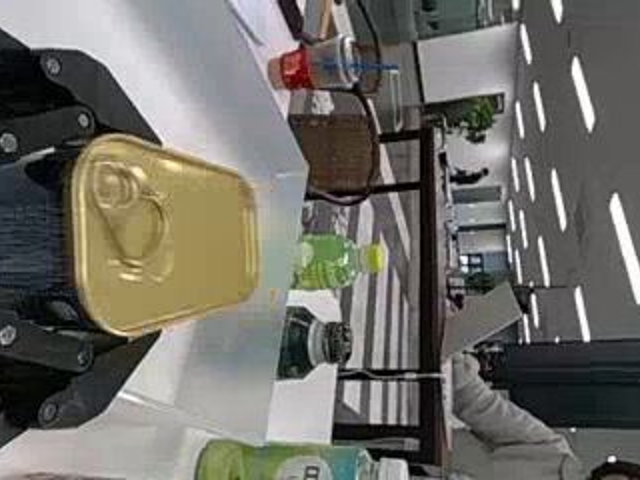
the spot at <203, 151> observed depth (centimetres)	37.6
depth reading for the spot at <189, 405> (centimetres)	33.5
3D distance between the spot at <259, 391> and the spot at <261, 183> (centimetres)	20.3
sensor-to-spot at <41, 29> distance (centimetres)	24.2
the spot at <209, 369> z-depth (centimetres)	34.9
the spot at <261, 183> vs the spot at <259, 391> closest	spot at <259, 391>
